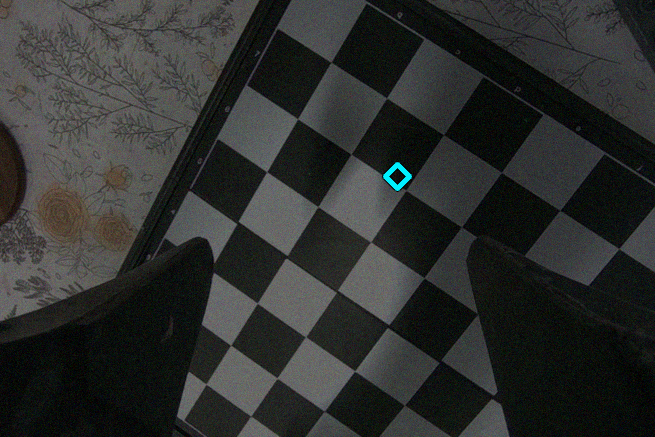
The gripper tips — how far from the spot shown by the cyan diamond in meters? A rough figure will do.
around 0.11 m

